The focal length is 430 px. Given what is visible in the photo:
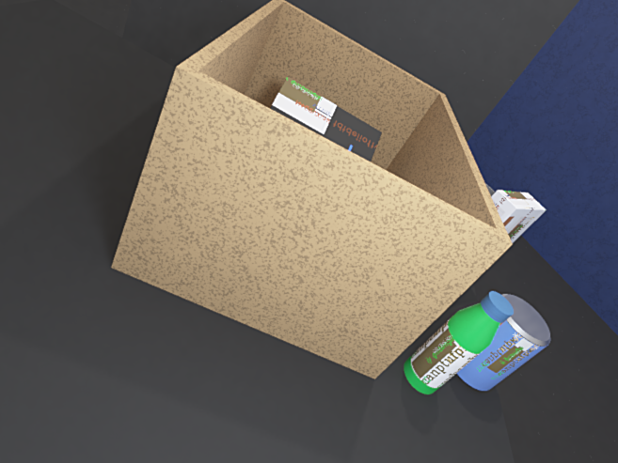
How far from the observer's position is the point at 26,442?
0.995 ft

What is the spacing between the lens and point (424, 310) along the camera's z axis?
0.415 m

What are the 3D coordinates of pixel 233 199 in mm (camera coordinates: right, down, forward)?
(-63, -27, 367)

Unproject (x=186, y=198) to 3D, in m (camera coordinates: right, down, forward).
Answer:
(-0.104, -0.028, 0.372)

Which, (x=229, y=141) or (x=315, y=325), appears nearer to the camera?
(x=229, y=141)

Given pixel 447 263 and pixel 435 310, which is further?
pixel 435 310

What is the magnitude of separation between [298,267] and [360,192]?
0.098 metres

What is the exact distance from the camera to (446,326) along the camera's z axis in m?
0.471

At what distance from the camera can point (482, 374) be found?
52.6 centimetres

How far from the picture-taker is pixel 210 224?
385 millimetres

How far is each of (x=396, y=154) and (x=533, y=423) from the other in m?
1.366

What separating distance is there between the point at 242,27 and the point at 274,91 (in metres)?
0.261

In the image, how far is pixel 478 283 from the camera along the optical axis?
2148 millimetres

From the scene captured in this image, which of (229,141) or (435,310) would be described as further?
(435,310)

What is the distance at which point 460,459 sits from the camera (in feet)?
1.503

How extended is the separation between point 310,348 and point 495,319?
0.629 ft

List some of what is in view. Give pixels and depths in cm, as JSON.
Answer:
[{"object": "can", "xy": [508, 347], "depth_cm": 49.6}, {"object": "bottle", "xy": [456, 343], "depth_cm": 45.5}]

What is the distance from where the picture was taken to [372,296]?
41.2cm
